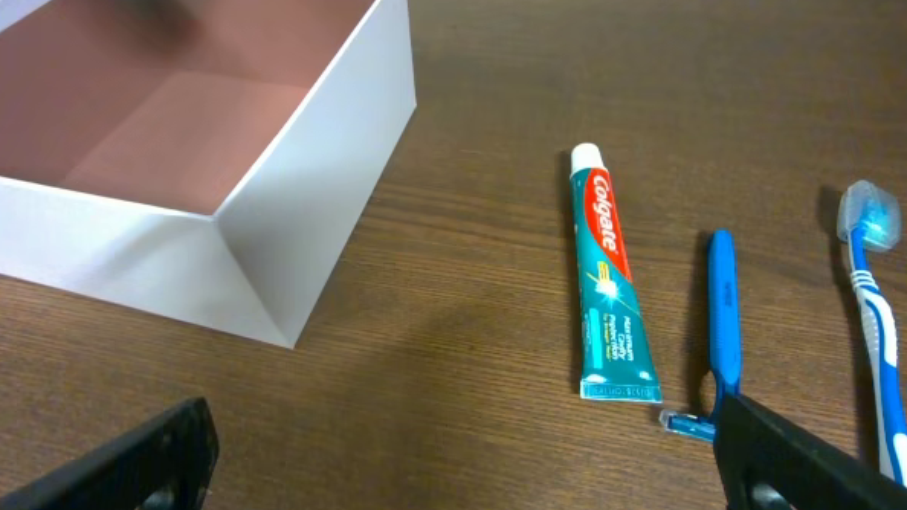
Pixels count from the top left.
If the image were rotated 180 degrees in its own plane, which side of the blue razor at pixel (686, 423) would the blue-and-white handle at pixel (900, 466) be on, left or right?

Left.

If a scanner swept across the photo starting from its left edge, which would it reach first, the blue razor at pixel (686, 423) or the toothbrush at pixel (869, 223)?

The blue razor.

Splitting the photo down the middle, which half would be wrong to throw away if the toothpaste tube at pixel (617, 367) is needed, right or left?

Right.

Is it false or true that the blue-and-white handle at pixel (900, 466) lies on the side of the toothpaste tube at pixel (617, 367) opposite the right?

False.

